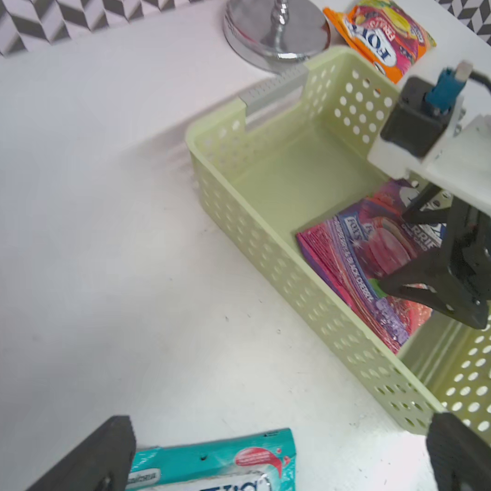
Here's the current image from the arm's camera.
From the gripper's perspective, how far above or below its aim is the teal mint bag at (241, 469), in centimetres?
Down by 15.1 centimeters.
Please report the distance between the fingertips and the basket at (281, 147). Measure in centimetres.
Roughly 31.0 centimeters.
is the teal mint bag at (241, 469) on the gripper's right side
Yes or no?
No.
How deep is the teal mint bag at (241, 469) relative to the fingertips, in the gripper's pointing direction, in centimetres?
Roughly 6.9 centimeters.
